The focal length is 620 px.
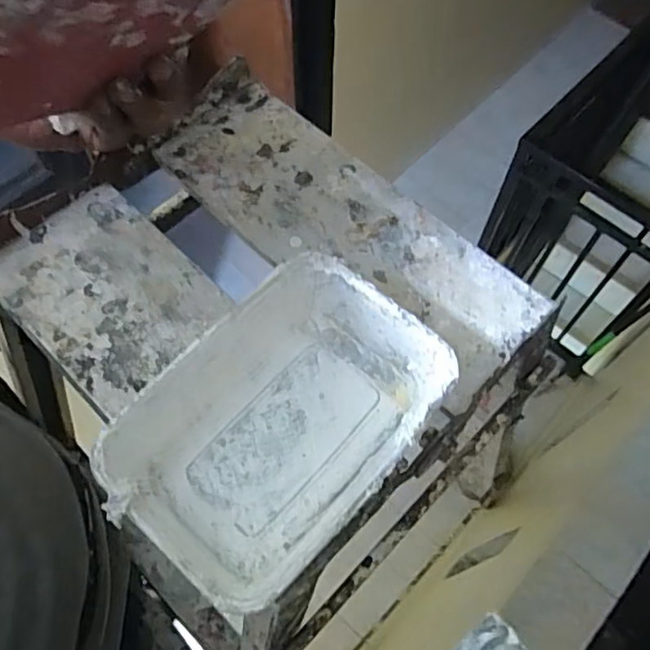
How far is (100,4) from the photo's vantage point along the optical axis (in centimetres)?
25.7

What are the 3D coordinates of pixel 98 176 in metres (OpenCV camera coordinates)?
(-0.157, -0.102, 0.425)

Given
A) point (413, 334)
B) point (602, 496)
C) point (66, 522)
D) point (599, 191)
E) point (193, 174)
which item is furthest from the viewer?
point (599, 191)

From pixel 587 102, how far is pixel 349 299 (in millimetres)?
2189

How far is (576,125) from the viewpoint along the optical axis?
2.217 metres

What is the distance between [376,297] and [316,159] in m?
0.150

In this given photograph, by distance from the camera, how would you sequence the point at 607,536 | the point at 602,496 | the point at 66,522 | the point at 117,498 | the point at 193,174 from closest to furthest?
the point at 117,498
the point at 66,522
the point at 193,174
the point at 607,536
the point at 602,496

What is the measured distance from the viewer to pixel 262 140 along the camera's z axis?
17.84 inches

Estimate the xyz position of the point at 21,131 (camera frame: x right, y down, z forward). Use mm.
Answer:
(-185, -118, 376)

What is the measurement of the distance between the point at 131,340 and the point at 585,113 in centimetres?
225.5

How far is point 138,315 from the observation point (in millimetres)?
387

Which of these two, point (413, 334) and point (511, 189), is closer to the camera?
point (413, 334)

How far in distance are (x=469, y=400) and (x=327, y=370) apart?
0.281ft

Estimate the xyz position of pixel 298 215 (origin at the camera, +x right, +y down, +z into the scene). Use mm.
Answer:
(-18, -75, 422)

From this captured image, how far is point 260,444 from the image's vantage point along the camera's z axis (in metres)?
0.348

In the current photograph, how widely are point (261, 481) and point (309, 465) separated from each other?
2.8 centimetres

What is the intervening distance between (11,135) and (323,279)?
212mm

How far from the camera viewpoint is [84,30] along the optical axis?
0.273 metres

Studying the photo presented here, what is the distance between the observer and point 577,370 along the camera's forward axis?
2612 mm

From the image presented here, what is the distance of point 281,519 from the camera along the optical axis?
1.078ft

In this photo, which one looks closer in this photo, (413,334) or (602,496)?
(413,334)

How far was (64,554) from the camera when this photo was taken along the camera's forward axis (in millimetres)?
372
